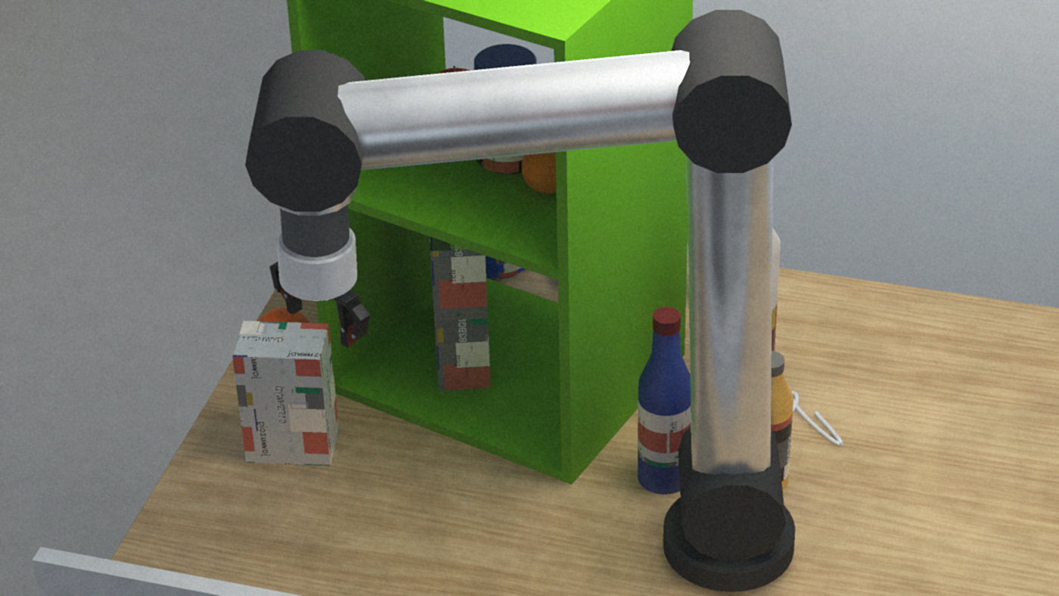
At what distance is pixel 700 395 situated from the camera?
233.9cm

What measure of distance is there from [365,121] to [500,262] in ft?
2.506

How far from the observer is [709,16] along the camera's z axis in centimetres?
216.1

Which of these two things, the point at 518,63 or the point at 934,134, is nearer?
the point at 518,63

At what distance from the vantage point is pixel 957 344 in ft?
9.116

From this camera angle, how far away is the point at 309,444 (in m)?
2.609

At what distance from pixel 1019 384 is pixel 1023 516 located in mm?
232

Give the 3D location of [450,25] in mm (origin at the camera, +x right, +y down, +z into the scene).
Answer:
(-112, -386, 3249)

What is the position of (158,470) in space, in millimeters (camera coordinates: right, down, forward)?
(-621, 289, 3842)

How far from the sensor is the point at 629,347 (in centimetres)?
261.8

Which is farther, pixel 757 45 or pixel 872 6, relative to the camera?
pixel 872 6

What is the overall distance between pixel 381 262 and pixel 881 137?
80.9 cm

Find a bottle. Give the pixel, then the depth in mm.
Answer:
(663, 406), 2498 mm

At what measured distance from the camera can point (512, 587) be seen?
246.3cm

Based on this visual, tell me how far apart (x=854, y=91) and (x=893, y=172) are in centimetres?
13.8

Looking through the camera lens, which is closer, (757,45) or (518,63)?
(757,45)

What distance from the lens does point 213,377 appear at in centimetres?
403.6

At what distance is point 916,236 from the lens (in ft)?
10.647
